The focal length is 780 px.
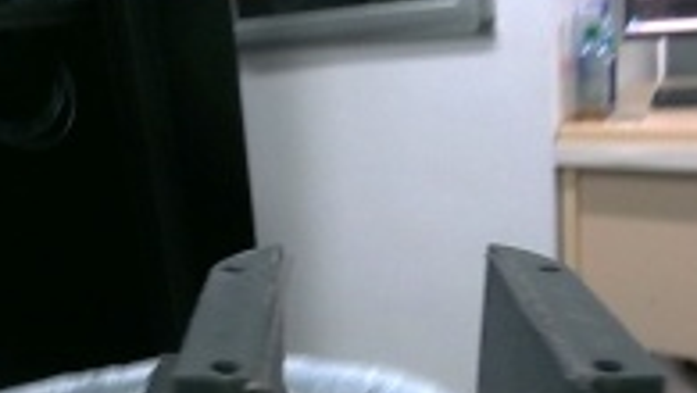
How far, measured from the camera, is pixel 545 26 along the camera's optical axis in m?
1.373

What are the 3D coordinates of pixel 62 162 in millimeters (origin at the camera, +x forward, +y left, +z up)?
(1501, 557, 65)

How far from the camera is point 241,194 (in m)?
1.480

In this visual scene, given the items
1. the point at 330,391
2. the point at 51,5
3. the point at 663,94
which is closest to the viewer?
the point at 330,391

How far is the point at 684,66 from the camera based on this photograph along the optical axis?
78.69 inches

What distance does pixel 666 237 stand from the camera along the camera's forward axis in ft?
4.469

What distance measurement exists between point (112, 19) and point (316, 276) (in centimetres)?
71.6

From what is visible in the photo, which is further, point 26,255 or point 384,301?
point 384,301

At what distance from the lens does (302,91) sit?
5.478ft

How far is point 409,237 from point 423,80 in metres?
0.327

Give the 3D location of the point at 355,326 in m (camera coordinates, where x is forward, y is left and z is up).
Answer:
(1.763, -0.015, -0.300)

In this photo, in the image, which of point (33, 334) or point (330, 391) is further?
point (33, 334)

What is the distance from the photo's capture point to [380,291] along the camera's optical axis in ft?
5.576

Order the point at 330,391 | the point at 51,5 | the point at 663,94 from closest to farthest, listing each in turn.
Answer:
the point at 330,391, the point at 51,5, the point at 663,94

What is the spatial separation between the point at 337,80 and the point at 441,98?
23.3cm

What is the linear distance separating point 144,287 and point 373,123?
0.606 meters

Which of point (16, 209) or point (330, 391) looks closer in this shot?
point (330, 391)

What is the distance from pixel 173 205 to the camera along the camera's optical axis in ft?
4.939

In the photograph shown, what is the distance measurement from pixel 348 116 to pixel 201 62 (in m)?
0.332

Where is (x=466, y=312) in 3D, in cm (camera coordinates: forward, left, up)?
(160.3, -24.2, -24.2)

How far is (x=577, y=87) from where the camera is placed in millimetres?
1455

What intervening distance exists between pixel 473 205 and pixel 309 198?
390 millimetres

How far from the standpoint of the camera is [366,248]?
1.687 metres
